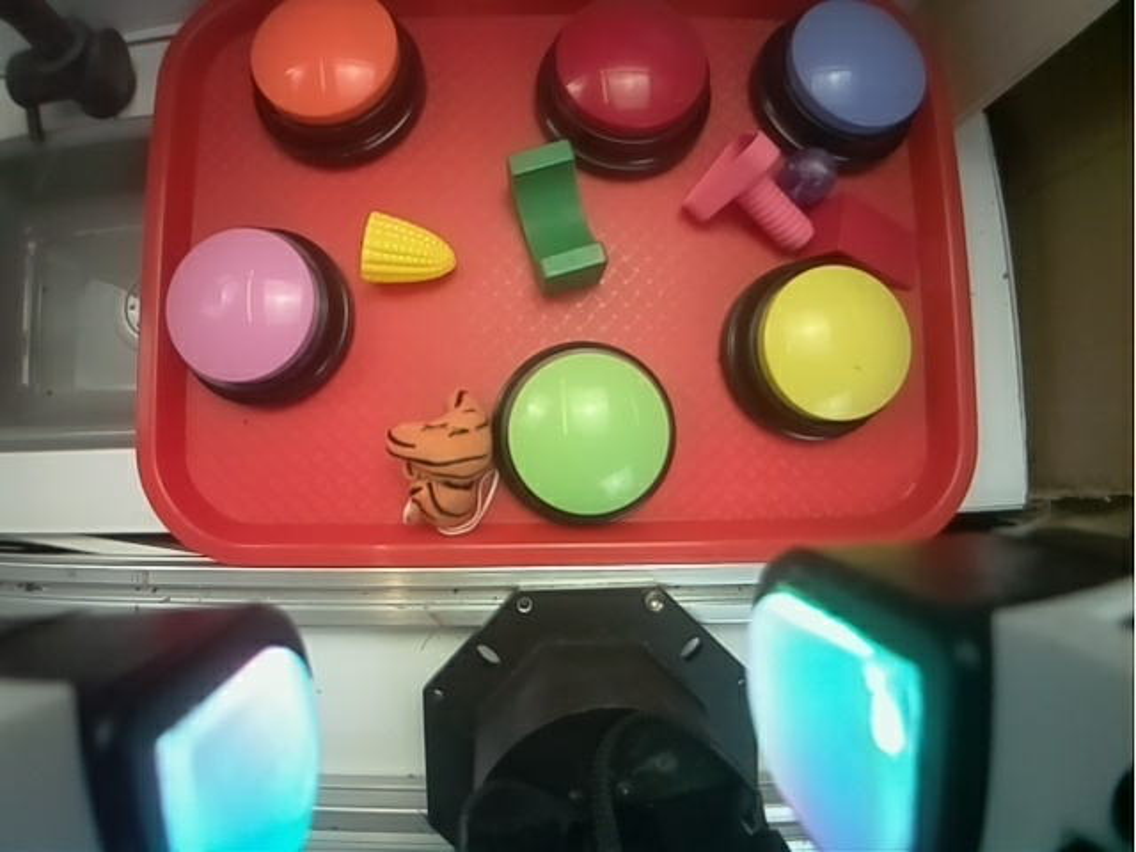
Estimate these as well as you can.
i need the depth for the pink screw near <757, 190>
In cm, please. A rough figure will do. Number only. 27
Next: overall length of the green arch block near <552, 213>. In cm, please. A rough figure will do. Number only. 7
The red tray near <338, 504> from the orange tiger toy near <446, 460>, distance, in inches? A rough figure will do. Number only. 3
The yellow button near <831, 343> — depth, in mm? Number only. 261
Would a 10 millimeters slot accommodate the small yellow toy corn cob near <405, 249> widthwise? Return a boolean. false
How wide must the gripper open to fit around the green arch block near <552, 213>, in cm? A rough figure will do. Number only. 3
